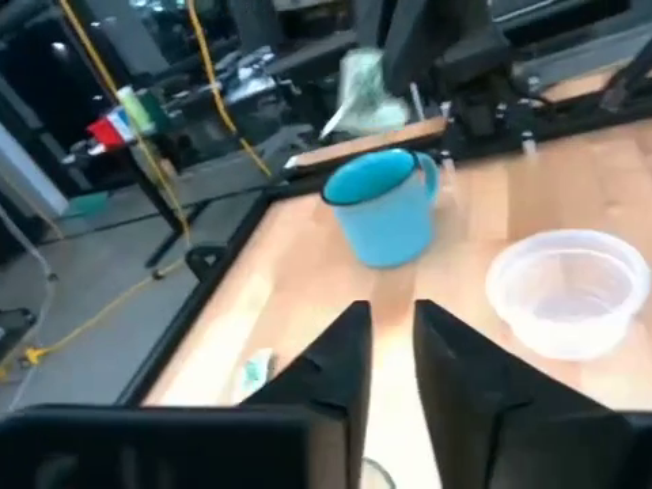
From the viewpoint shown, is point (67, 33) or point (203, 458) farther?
point (67, 33)

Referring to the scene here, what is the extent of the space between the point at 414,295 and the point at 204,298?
29.4cm

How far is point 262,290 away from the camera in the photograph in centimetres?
56.4

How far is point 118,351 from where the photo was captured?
2.17m

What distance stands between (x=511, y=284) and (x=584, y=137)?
30.0 centimetres

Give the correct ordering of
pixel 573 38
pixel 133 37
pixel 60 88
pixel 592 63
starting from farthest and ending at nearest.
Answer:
pixel 60 88
pixel 133 37
pixel 573 38
pixel 592 63

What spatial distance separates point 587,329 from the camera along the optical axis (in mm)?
279

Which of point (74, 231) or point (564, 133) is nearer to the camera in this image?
point (564, 133)

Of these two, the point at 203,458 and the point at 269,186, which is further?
the point at 269,186

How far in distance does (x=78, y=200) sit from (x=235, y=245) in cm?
460.4

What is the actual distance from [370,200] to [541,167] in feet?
0.79

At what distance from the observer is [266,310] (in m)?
0.53

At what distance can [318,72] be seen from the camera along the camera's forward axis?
98.6 cm

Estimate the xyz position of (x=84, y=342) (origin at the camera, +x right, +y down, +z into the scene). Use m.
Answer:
(-1.289, 0.528, 2.388)

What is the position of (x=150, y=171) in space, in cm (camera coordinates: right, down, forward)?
(-118.4, -48.9, 301.6)

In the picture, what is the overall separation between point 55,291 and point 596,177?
11.430ft

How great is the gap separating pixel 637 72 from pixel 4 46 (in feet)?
15.71

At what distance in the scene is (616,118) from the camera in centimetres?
51.8

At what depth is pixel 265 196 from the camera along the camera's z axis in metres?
0.76

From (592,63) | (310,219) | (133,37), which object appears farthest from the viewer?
(133,37)

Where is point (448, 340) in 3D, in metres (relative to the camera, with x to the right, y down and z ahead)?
(0.023, 0.018, 0.082)

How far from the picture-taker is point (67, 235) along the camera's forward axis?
4.09 m

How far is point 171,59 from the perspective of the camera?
11.755 ft
